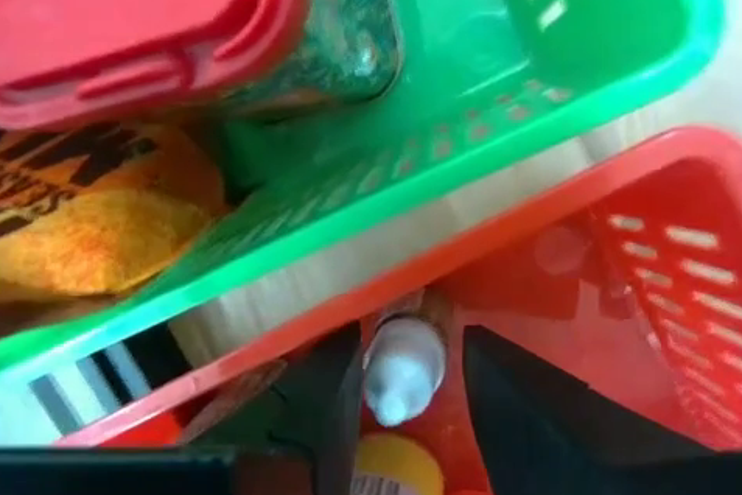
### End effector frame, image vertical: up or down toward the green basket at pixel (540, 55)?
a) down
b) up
b

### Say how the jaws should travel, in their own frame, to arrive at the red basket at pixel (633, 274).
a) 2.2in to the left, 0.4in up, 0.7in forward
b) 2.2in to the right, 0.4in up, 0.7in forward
b

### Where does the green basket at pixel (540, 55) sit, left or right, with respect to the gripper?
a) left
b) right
b

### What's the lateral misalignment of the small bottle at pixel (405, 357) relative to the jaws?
0.1in to the left

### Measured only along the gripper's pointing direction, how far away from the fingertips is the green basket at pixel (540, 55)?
1.1in

